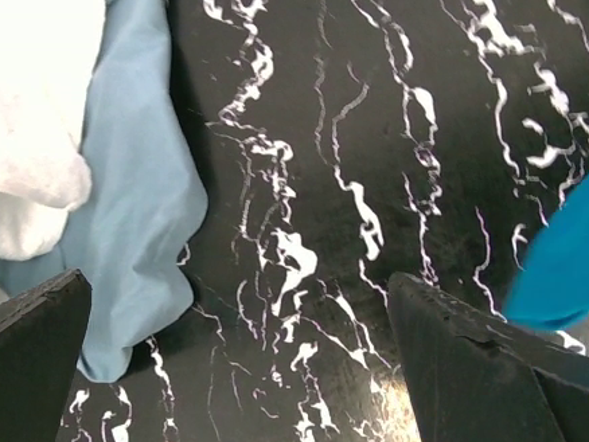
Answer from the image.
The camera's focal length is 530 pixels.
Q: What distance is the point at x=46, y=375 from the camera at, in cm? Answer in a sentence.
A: From the viewpoint of this photo, the point at x=46, y=375 is 11.4cm away.
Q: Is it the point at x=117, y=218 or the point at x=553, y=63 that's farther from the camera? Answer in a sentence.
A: Of the point at x=117, y=218 and the point at x=553, y=63, the one farther from the camera is the point at x=117, y=218.
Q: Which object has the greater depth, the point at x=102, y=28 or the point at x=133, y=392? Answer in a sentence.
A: Of the two, the point at x=102, y=28 and the point at x=133, y=392, the farther is the point at x=102, y=28.
